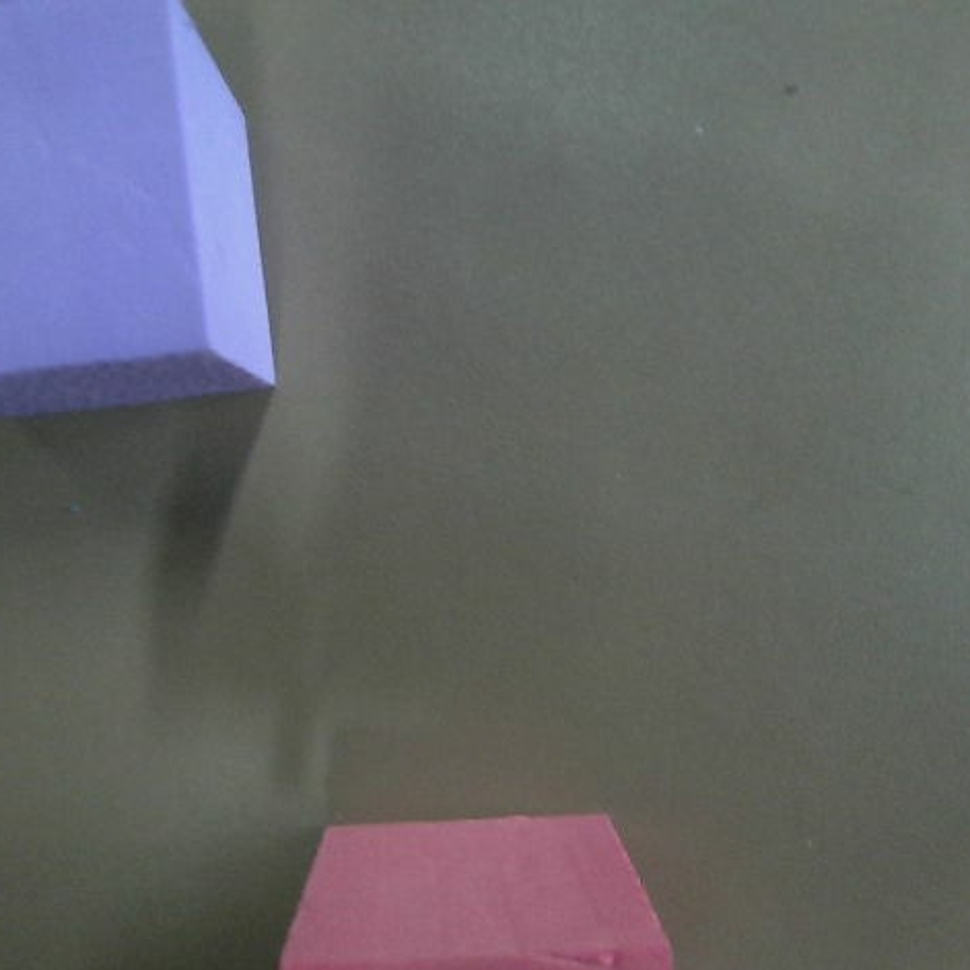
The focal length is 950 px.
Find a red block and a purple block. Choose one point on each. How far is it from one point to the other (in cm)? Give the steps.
Red block: pixel (474, 905), depth ≈ 16.9 cm
Purple block: pixel (23, 198), depth ≈ 14.7 cm
Gap in the image plane ≈ 13.8 cm
Depth gap = 16.9 − 14.7 = 2.2 cm
Total distance = √(gap in the image plane² + depth gap²) = √(13.8² + 2.2²) = 14.0 cm
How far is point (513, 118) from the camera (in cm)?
20.7
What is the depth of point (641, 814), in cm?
20.9
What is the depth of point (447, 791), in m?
0.209
